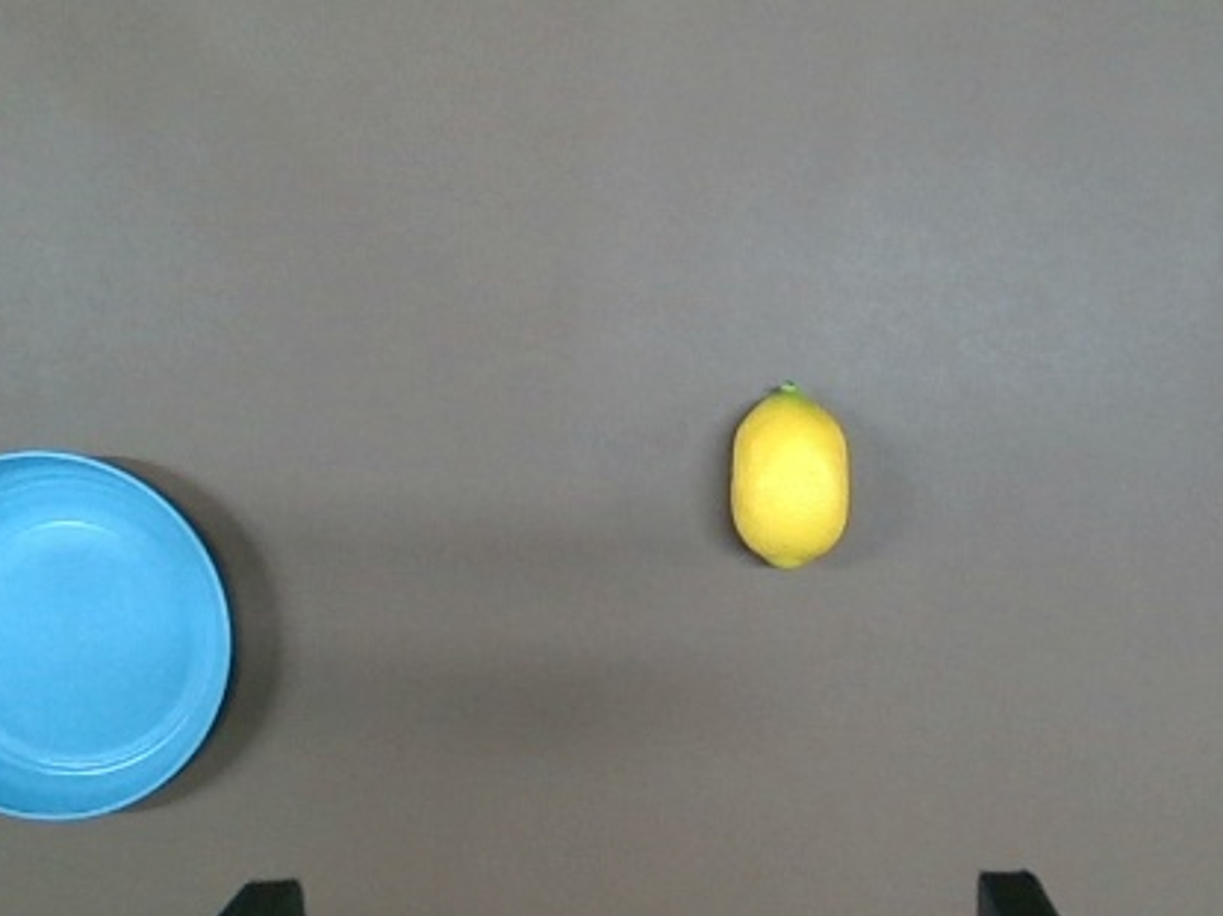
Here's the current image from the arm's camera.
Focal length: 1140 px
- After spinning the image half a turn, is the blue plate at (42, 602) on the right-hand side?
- yes
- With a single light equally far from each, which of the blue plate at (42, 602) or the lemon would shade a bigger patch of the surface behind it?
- the blue plate
